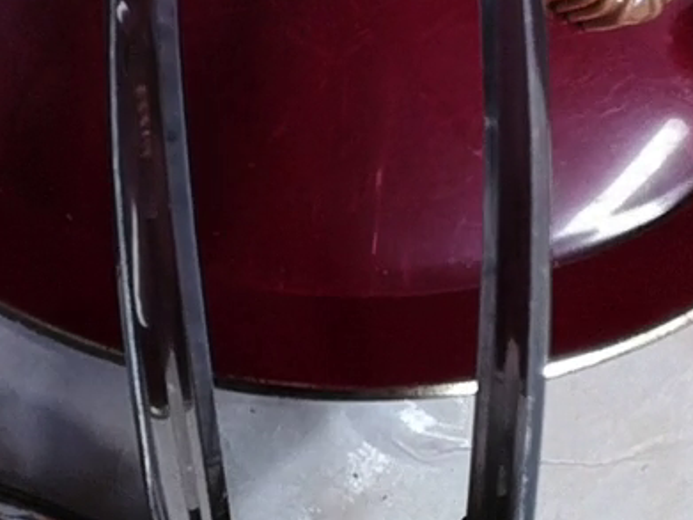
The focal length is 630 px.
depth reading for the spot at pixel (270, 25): 11 cm
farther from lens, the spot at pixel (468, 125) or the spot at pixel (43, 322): The spot at pixel (468, 125)
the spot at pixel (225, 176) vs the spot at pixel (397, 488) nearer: The spot at pixel (225, 176)
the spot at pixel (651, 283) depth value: 11 cm
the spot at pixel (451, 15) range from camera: 11 cm
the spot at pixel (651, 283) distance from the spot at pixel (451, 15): 6 cm
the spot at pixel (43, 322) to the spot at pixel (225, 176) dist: 4 cm
